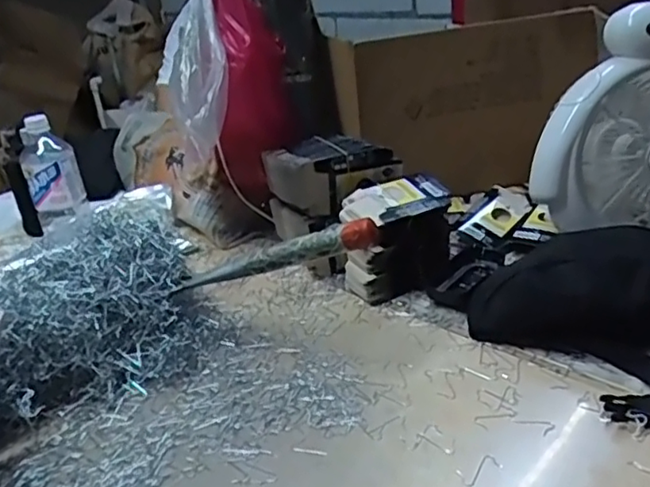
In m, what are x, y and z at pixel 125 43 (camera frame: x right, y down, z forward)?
(-0.870, -0.873, 2.671)

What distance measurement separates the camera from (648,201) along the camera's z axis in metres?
0.76

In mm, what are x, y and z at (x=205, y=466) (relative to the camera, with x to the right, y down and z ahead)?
(-97, 182, 506)

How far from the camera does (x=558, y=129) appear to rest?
2.236 feet

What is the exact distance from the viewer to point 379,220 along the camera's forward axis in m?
0.67

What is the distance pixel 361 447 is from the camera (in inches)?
19.68

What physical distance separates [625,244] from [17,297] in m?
0.57

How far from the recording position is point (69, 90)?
2.53 meters

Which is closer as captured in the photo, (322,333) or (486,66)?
(322,333)

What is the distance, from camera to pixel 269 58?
76.0cm

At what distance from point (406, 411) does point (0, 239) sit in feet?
2.50

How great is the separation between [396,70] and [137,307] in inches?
17.88

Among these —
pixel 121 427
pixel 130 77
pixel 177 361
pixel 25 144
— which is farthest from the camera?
pixel 130 77

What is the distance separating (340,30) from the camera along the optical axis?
226.2cm

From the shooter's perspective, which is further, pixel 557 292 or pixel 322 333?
pixel 322 333

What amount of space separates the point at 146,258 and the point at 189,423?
0.596ft

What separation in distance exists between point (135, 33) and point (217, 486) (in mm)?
2540

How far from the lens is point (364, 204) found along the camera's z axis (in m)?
0.70

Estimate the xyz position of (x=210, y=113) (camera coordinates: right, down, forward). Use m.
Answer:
(-0.136, -0.156, 0.731)

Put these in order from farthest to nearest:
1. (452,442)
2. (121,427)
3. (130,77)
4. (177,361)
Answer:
(130,77), (177,361), (121,427), (452,442)

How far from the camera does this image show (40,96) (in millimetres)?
2493

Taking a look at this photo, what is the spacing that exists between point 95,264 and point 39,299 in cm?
6.2

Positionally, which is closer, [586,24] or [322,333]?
[322,333]
